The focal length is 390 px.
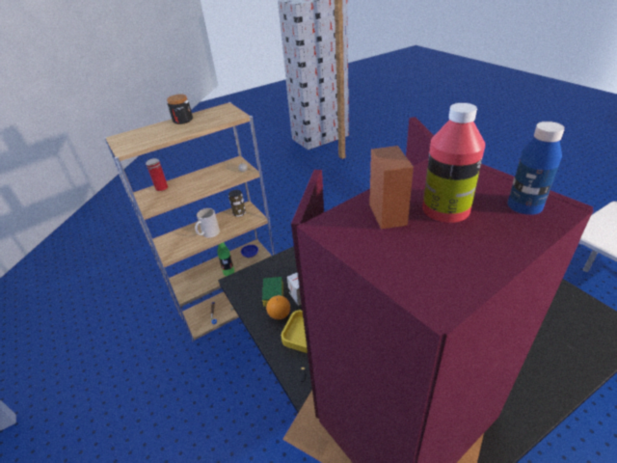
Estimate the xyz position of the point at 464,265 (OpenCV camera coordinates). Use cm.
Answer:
(18.9, 4.2, 47.8)

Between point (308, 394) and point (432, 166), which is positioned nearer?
point (432, 166)

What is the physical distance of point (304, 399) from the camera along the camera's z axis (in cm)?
97.0

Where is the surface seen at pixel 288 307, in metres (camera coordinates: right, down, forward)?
(-0.058, 0.222, 1.151)

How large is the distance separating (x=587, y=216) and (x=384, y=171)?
0.30 meters

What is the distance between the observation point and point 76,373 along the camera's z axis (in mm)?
1939

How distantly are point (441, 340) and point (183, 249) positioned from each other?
1.54 metres

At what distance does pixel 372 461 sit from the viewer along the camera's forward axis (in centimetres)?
73.9

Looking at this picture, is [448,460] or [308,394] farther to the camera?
[308,394]

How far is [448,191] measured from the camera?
516 mm

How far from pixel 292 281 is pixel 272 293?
0.08m

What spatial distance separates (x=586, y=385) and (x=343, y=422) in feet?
2.04

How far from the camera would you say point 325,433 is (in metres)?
0.90

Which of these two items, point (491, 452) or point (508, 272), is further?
point (491, 452)

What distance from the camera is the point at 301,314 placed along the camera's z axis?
3.822 ft

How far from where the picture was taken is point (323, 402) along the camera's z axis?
83.0 cm

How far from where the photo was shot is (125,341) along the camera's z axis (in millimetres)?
2069

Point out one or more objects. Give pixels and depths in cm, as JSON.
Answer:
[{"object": "bottle", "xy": [453, 166], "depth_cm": 49.2}, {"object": "sponge", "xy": [272, 288], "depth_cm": 122.7}, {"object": "box", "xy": [390, 186], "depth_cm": 50.3}]
